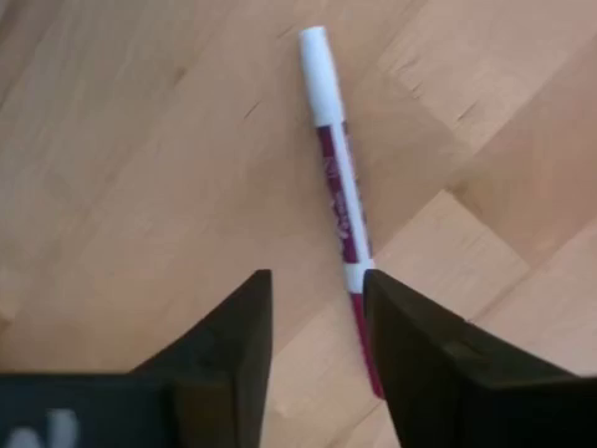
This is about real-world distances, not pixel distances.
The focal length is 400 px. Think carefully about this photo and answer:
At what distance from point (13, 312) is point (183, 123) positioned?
4.38 inches

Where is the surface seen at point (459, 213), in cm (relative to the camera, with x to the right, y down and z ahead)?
(5.9, -0.4, 15.3)

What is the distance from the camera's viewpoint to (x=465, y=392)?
6.0 centimetres

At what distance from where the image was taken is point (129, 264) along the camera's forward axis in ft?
0.52

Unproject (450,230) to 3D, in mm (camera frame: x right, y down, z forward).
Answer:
(57, 3, 155)

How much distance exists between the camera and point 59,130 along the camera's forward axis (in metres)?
0.15

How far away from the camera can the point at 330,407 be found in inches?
6.93

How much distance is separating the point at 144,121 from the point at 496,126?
0.13 m

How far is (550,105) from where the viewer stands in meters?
0.14

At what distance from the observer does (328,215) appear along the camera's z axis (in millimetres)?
154

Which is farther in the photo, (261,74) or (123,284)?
(123,284)

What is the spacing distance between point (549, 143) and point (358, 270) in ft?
0.26

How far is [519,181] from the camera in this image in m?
0.15

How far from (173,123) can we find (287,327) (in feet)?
0.30

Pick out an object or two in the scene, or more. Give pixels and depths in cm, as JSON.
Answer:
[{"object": "magenta marker", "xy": [336, 199], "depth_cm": 14.5}]

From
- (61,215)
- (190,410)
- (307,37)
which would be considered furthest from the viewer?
(61,215)

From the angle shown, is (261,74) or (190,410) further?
(261,74)

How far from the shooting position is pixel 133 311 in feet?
0.54
